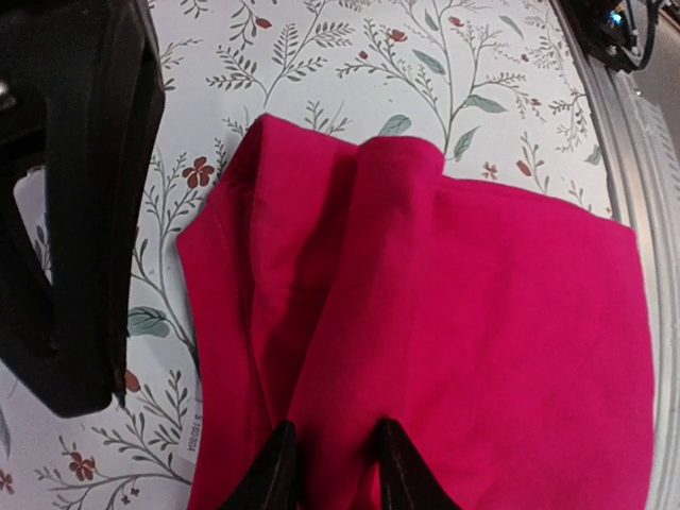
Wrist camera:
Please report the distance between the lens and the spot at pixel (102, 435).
4.3 inches.
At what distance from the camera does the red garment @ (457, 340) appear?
4.8 inches.
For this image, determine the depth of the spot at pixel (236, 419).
4.5 inches.
